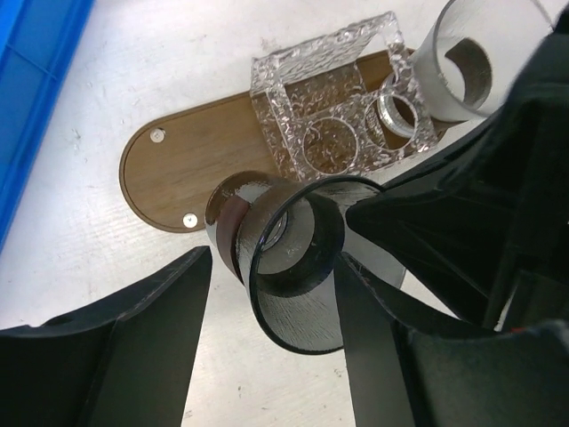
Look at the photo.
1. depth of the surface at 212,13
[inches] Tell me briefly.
Estimated at 12.7 inches.
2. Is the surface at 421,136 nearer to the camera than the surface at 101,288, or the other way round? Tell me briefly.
Closer: the surface at 421,136
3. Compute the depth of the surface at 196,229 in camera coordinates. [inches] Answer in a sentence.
I'd estimate 11.9 inches.
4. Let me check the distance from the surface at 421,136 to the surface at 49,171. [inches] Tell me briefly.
Around 12.3 inches.
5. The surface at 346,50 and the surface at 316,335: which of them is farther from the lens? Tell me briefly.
the surface at 346,50
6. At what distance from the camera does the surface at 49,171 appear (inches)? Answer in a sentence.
The depth is 12.2 inches.
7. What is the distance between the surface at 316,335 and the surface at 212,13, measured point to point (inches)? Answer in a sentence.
That's roughly 11.9 inches.
